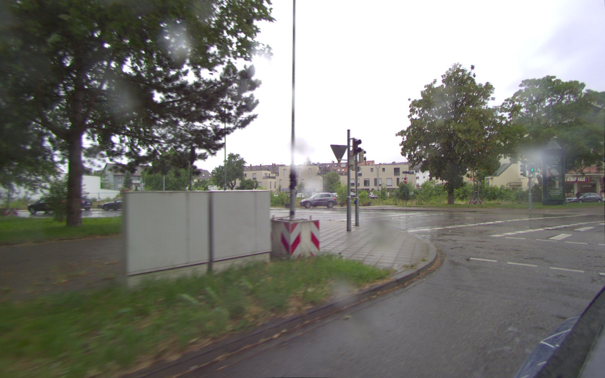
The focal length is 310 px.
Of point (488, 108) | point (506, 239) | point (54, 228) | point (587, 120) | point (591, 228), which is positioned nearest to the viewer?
point (506, 239)

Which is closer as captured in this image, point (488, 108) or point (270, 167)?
point (270, 167)

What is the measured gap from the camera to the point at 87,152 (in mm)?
13460

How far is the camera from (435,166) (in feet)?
94.8

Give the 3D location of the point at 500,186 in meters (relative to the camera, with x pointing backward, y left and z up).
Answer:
(-48.60, -31.47, -0.13)

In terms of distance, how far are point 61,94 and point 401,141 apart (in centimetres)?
2682

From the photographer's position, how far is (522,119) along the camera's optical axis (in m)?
31.4

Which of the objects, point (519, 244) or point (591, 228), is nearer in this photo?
point (519, 244)

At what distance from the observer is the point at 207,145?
11988mm

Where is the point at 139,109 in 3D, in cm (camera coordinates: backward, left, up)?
(-998, 506, 234)

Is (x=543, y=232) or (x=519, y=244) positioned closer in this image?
(x=519, y=244)

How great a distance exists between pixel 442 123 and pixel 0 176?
30.6m

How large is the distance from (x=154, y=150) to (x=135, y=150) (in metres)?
0.84

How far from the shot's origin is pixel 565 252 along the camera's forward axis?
23.5 ft

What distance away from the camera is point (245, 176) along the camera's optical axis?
5.31 m

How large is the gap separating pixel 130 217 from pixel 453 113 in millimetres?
30145

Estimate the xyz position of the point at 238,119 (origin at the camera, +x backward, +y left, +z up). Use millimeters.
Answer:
(-12827, 2465, 2607)

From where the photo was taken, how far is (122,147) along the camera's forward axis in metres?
13.7

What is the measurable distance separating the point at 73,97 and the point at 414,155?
1116 inches

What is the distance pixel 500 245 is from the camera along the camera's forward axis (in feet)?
26.3

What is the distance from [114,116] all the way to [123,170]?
304cm

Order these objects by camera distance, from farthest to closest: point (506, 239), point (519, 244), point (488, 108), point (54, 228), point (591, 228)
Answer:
1. point (488, 108)
2. point (591, 228)
3. point (54, 228)
4. point (506, 239)
5. point (519, 244)

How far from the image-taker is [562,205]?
22.2m
